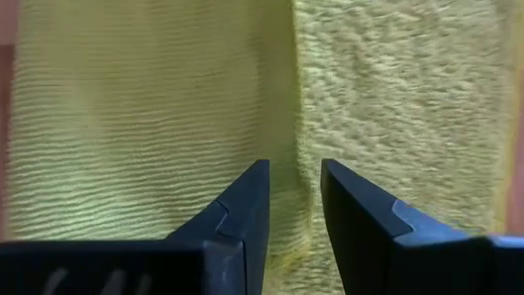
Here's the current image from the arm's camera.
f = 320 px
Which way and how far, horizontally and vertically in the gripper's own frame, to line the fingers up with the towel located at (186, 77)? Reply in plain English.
In the end effector's frame, pointing the fingers straight at the towel located at (186, 77) calls for a shift of 4.1 centimetres to the left and 2.7 centimetres up.

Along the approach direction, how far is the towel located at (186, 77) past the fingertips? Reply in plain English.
The forward distance from the fingertips along the gripper's pointing direction to the towel located at (186, 77) is 2.3 centimetres.

